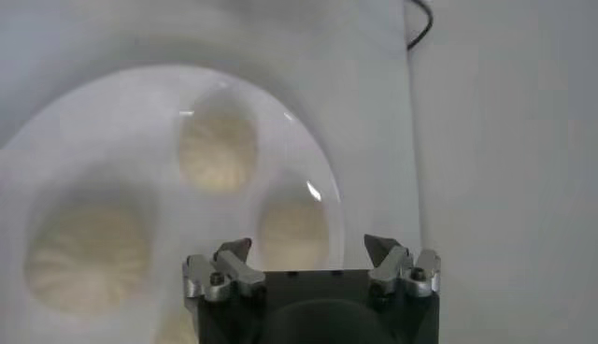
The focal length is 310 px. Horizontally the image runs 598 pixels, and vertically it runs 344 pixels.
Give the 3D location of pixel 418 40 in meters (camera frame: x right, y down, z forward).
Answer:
(0.191, -0.223, 0.499)

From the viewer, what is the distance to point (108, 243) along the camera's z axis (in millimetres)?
260

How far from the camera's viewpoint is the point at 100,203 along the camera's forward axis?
0.261m

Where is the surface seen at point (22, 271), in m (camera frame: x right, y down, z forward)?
(-0.205, 0.069, 0.225)

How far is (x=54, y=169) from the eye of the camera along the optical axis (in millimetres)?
241

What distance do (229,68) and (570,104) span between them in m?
0.376

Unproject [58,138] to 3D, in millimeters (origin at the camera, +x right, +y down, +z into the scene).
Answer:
(-192, -31, 241)

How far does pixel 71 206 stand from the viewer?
0.249 meters

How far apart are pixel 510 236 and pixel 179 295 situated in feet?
1.264

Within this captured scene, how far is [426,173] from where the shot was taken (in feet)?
1.596

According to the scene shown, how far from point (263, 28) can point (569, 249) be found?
1.393ft

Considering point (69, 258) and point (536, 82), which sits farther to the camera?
point (536, 82)

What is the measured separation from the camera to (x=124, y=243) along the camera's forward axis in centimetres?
26.7

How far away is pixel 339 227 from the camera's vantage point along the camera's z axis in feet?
1.220

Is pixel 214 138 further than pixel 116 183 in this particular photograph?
Yes

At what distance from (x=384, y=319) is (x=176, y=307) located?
0.218m

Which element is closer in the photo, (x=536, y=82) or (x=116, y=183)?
(x=116, y=183)

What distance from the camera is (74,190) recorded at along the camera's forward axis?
250 mm

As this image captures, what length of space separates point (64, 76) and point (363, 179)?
346 millimetres

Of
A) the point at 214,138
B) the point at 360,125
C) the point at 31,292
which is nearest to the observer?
the point at 31,292

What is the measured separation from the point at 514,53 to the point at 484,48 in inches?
1.68

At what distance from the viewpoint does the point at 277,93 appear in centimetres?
37.2

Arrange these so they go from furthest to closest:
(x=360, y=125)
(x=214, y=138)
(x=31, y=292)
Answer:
(x=360, y=125), (x=214, y=138), (x=31, y=292)
